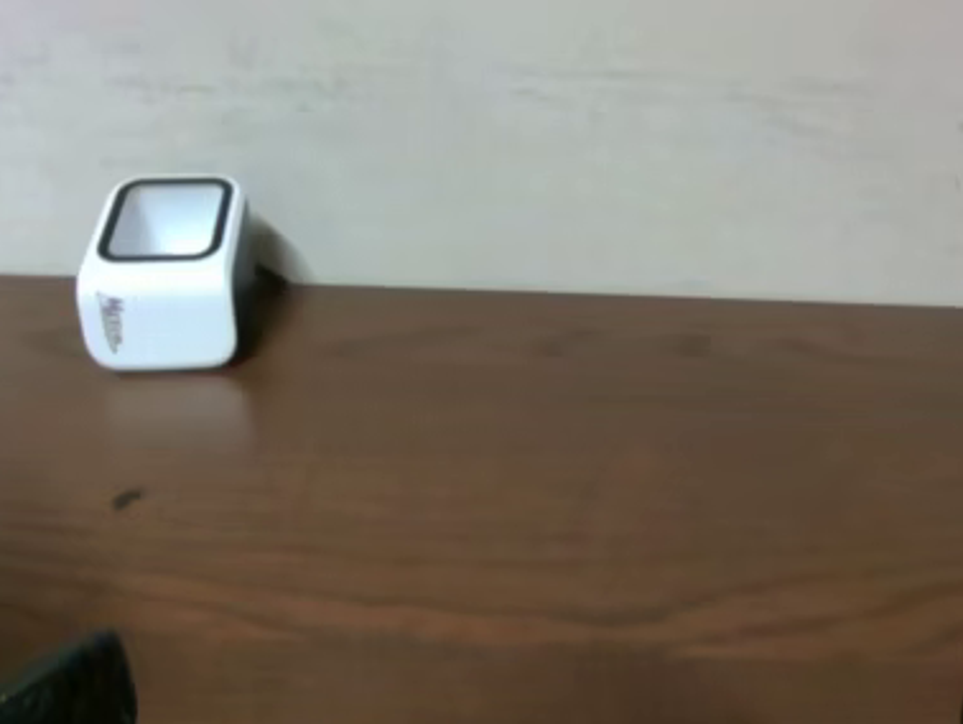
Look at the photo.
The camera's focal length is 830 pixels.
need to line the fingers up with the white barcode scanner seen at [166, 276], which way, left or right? left
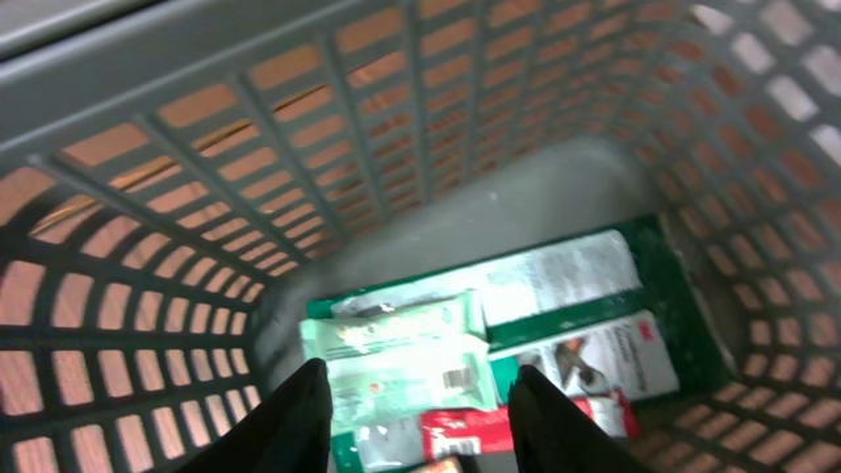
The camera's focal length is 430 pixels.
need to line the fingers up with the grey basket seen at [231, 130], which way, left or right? left
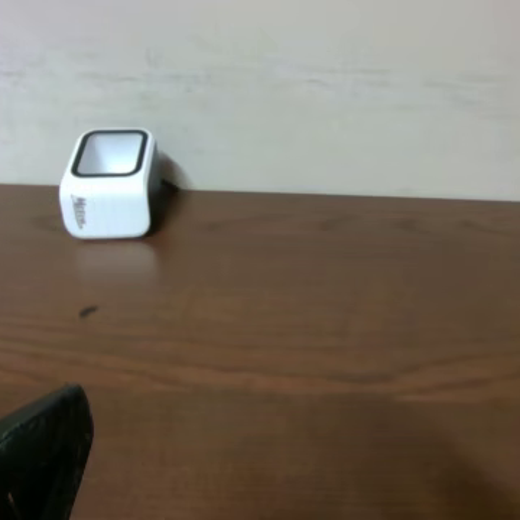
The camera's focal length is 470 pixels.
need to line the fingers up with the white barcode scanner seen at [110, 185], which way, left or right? left
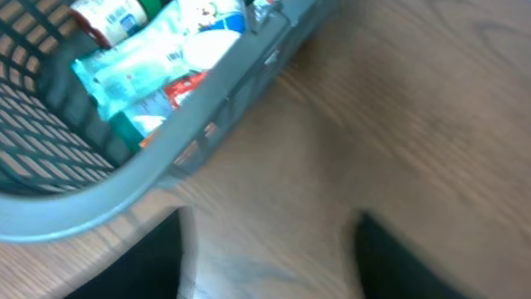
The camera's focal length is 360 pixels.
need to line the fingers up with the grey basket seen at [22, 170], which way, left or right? left
